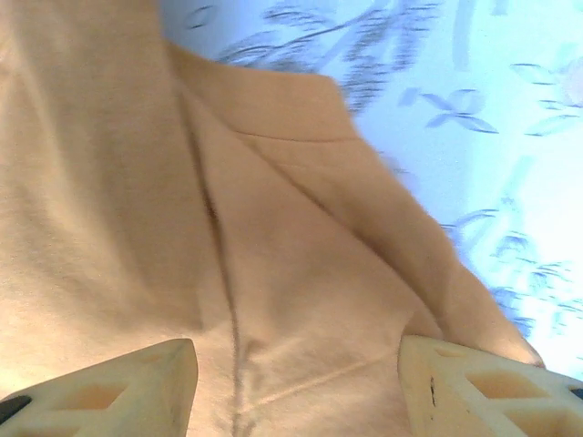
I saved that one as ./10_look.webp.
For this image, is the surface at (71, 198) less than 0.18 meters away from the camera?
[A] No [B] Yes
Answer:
B
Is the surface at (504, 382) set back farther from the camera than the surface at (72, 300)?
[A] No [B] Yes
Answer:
A
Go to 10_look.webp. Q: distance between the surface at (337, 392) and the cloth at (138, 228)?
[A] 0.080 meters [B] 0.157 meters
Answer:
A
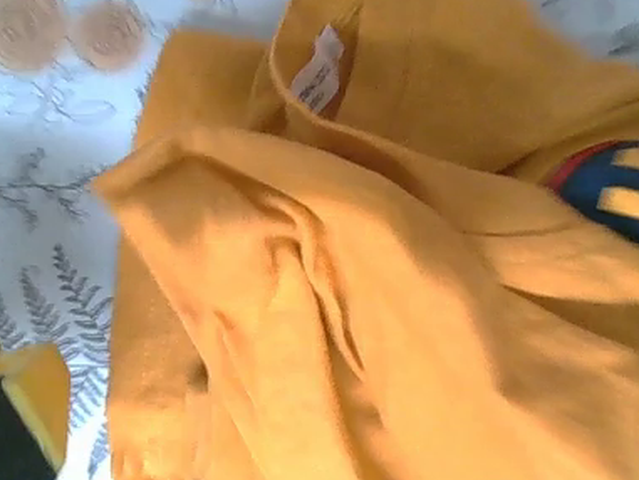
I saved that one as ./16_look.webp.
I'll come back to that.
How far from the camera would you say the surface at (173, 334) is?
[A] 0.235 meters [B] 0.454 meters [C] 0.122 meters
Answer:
A
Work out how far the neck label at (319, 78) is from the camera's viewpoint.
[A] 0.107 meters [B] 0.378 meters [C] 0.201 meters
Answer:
C
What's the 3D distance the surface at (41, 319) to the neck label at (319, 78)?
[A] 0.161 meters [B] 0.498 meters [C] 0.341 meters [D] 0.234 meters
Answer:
A
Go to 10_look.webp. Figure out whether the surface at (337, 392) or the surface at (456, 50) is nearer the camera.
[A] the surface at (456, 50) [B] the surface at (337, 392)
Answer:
A
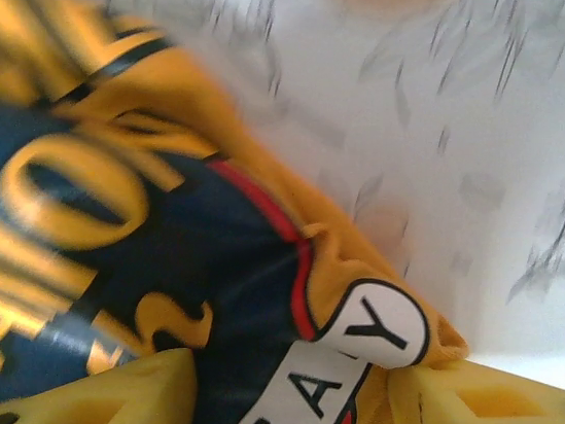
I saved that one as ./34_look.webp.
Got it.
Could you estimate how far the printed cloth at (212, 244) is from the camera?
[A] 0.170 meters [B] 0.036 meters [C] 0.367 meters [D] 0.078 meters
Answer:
D
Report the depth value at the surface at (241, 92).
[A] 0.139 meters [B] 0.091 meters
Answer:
B
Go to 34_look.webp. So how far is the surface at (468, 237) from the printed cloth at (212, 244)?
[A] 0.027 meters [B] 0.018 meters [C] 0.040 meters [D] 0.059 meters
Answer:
D
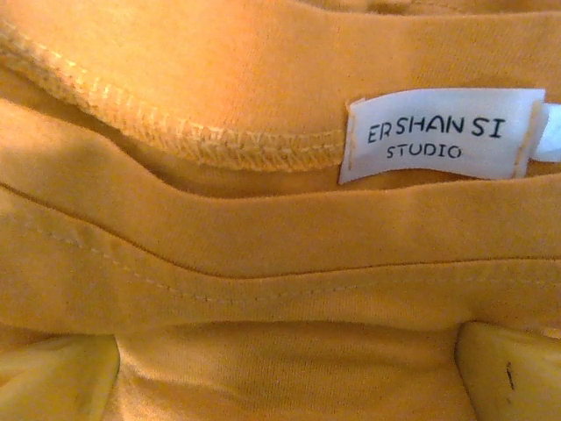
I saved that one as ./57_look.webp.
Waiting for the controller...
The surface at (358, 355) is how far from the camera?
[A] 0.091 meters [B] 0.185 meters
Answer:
A
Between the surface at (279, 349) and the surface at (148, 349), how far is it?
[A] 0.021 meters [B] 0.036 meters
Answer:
B
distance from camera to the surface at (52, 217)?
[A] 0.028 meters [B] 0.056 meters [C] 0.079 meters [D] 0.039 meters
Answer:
C
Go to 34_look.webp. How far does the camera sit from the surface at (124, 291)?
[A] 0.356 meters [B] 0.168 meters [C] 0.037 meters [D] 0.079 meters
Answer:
D
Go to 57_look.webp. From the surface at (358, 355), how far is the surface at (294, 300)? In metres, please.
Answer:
0.025 meters
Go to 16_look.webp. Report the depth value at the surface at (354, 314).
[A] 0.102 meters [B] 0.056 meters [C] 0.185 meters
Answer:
C
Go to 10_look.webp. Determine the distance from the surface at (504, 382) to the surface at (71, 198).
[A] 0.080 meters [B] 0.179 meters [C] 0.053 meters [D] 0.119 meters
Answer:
D
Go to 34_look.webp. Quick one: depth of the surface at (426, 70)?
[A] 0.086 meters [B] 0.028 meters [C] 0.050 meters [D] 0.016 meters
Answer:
A
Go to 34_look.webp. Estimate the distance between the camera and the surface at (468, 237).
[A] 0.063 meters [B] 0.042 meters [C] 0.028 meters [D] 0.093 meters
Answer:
D
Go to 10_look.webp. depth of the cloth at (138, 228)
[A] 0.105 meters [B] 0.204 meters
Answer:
A
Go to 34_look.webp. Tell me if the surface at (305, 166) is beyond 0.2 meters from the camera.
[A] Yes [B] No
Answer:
B
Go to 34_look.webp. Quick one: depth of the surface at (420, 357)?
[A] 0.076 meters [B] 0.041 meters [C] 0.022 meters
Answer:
A
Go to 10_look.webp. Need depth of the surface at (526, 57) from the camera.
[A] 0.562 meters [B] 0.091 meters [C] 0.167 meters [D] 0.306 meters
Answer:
B
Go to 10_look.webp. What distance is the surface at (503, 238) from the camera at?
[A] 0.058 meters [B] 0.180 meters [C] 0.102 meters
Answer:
C
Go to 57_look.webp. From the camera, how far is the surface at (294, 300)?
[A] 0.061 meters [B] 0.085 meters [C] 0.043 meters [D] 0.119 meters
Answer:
B
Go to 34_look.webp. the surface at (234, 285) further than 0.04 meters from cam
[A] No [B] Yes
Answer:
B
